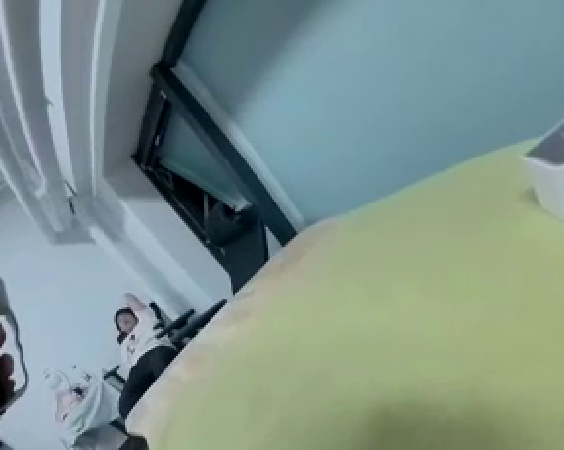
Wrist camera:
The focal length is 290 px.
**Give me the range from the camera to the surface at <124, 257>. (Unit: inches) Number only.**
98.9

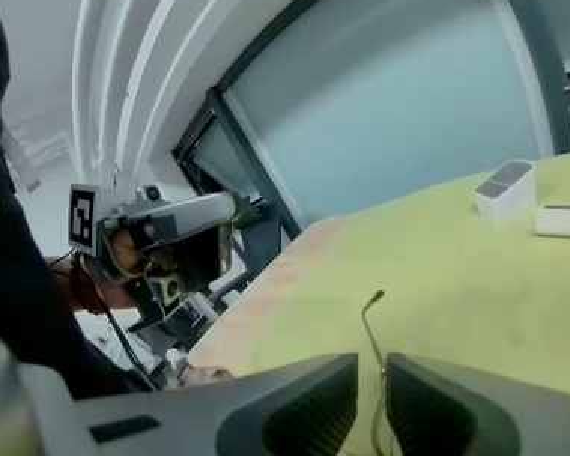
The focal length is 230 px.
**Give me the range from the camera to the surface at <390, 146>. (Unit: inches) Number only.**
40.9

